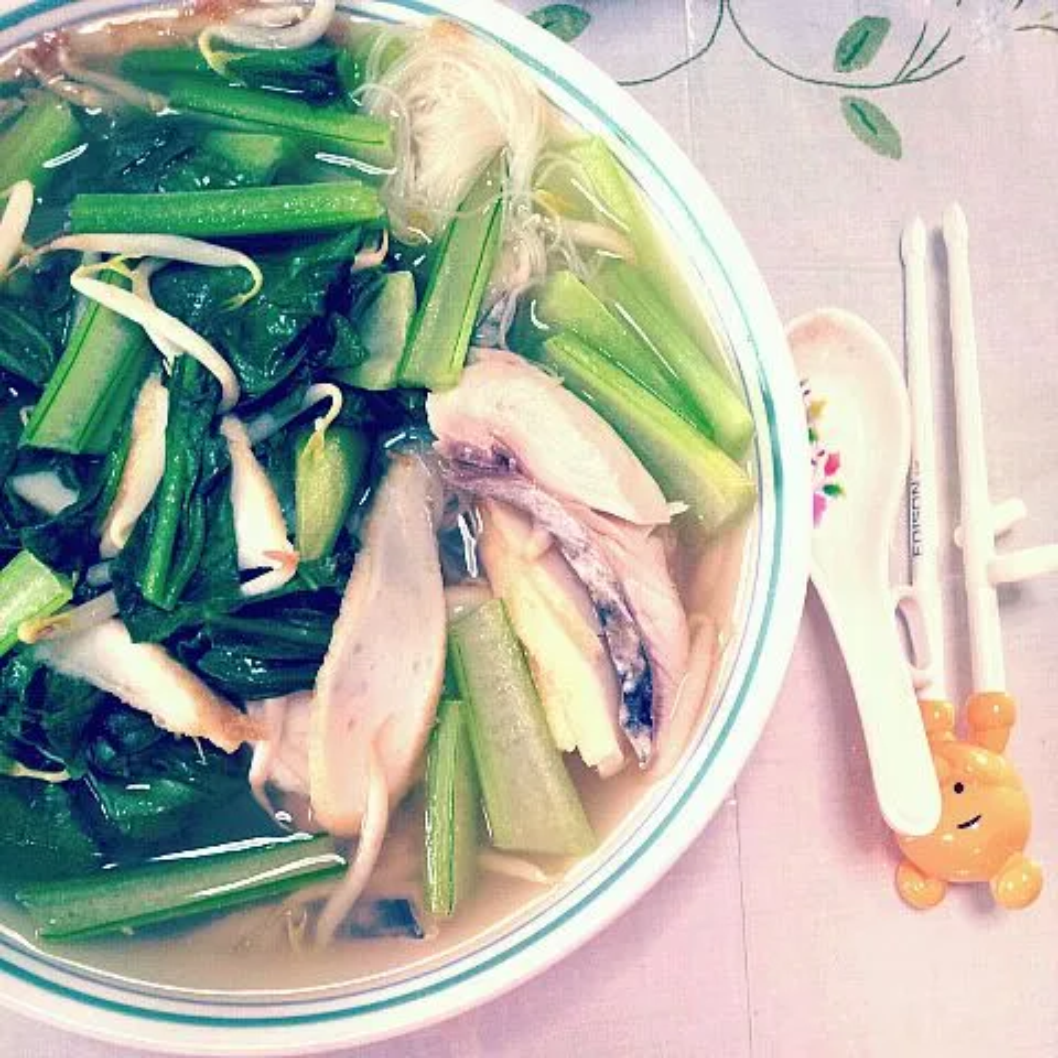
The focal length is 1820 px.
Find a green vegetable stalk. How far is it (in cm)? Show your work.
Position in the image: (179, 887)
Endpoints: (29, 913), (338, 856)
Apparent size = √((338 − 29)² + (913 − 856)²) = 314 px
Actual size ≈ 7.4 cm
Distance from the camera = focal length × actual size / apparent size = 1820 × 7.4 / 314 = 42.9 cm
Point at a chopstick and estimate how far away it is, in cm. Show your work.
Position in the image: (970, 463)
Endpoints: (953, 203), (988, 688)
Apparent size = √((988 − 953)² + (688 − 203)²) = 486 px
Actual size ≈ 12.6 cm
Distance from the camera = focal length × actual size / apparent size = 1820 × 12.6 / 486 = 47.2 cm
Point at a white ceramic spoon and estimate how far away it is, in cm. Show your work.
Position in the image: (862, 547)
Endpoints: (836, 309), (907, 834)
Apparent size = √((907 − 836)² + (834 − 309)²) = 530 px
Actual size ≈ 13.6 cm
Distance from the camera = focal length × actual size / apparent size = 1820 × 13.6 / 530 = 46.7 cm
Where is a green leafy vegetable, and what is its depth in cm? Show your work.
Position in the image: (232, 210)
Endpoints: (71, 217), (380, 206)
Apparent size = √((380 − 71)² + (217 − 206)²) = 309 px
Actual size ≈ 7.2 cm
Distance from the camera = focal length × actual size / apparent size = 1820 × 7.2 / 309 = 42.4 cm
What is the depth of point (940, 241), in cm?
49.4
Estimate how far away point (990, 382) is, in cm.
49.3
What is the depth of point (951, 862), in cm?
45.3
